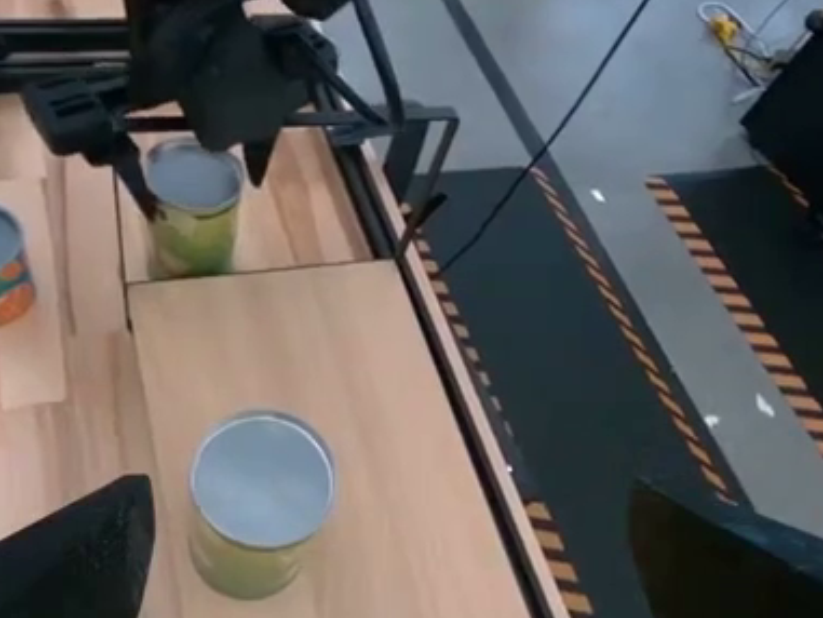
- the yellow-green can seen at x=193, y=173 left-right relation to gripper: left
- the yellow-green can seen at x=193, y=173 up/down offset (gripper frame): 0.8 in up
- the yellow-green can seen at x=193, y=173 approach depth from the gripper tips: 15.4 in
